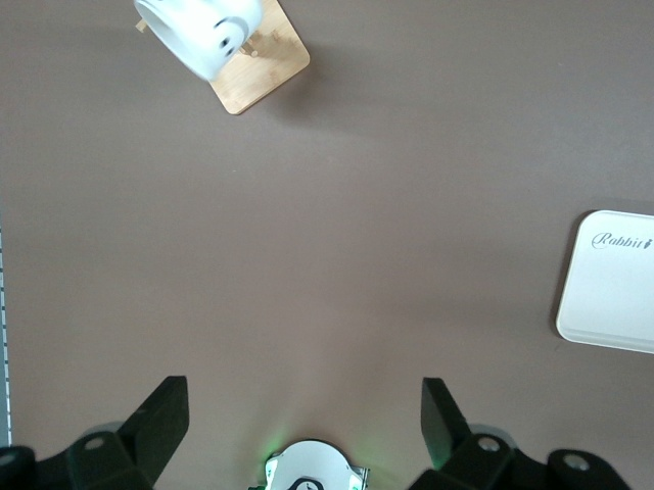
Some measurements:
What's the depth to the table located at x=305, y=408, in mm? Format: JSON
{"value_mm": 743}
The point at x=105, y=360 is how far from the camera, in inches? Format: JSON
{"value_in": 30.5}
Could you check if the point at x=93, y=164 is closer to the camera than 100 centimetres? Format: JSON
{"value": true}
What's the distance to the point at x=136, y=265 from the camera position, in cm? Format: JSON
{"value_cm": 73.0}
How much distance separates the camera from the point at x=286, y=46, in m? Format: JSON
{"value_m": 0.620}
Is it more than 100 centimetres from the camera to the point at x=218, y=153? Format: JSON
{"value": false}
